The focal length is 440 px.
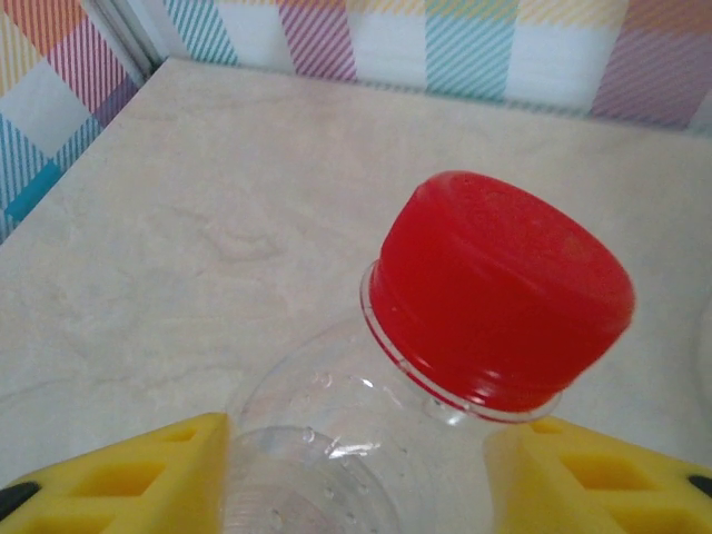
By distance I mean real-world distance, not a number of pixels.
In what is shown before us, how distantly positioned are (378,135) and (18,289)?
1.347 feet

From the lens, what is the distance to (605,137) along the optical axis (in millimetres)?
417

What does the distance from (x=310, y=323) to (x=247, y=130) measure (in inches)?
10.40

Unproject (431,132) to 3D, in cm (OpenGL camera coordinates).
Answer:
(8.4, 14.3, -45.9)

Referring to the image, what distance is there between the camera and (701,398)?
29.3 cm

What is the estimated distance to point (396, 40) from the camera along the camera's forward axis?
0.467 metres

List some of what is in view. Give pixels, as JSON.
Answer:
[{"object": "bottle", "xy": [335, 446]}, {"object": "red cap", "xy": [501, 284]}]

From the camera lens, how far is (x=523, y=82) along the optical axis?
1.473 ft

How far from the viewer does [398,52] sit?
47.9 cm

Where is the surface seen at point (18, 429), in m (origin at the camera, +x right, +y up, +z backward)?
(-0.284, -0.138, -0.370)

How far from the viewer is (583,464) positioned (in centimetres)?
6.9

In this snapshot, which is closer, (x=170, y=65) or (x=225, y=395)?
(x=225, y=395)

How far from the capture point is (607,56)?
0.395 metres

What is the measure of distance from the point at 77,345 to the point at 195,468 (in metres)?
0.403

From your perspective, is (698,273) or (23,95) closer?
(698,273)

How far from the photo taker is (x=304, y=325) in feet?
1.223

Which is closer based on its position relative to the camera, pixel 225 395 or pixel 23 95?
pixel 225 395

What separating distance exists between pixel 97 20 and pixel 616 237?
0.675 meters
